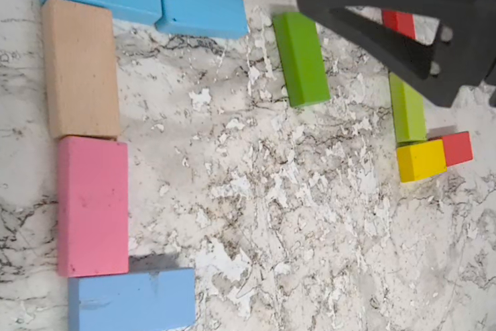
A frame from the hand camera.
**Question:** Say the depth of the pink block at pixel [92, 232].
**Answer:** 208 mm.

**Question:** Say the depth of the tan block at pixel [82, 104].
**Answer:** 214 mm.

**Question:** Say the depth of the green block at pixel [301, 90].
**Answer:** 312 mm.

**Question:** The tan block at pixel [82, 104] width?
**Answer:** 32 mm.

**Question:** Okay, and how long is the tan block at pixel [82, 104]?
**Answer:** 60 mm.

